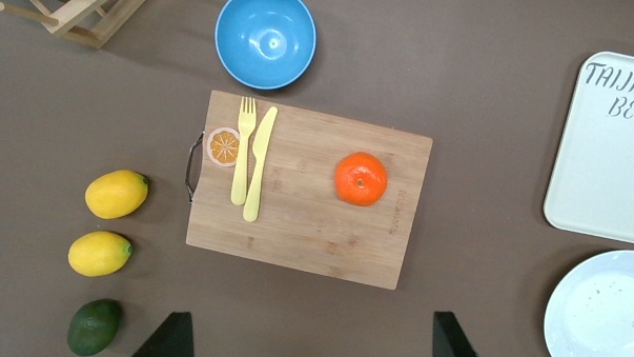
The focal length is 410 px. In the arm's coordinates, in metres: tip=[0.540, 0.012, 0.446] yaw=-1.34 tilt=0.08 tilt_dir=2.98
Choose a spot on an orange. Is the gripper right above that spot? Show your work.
Orange: pixel (361, 175)
Spot straight below the gripper: (341, 164)
Gap right in the picture ~ 0.026 m
Gap up in the picture ~ -0.012 m
Picture right, in the arm's axes = (cos(yaw), sin(yaw)) = (cos(-1.34), sin(-1.34)) = (0.229, -0.973)
Picture up, in the arm's axes = (-sin(yaw), cos(yaw)) = (0.973, 0.229)
Move = gap right * picture right + gap up * picture up = 0.026 * (0.229, -0.973) + (-0.012) * (0.973, 0.229) = (-0.006, -0.028) m
Target = tip + move = (0.540, 0.012) + (-0.006, -0.028) = (0.534, -0.016) m
Distance to move = sqrt((-0.006)**2 + (-0.028)**2) = 0.029 m
Lined up (within 0.02 m)? 0.029 >= 0.02, so no
